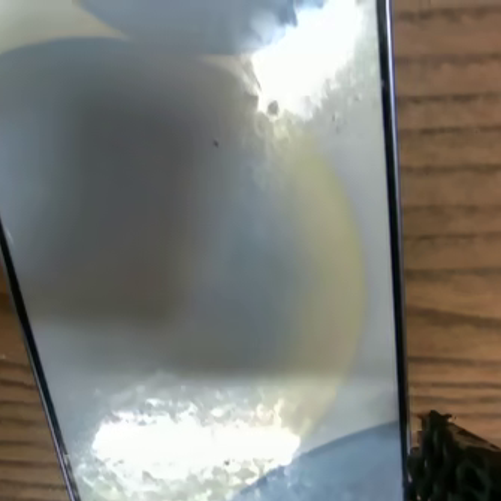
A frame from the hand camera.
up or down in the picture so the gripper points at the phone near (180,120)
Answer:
Up.
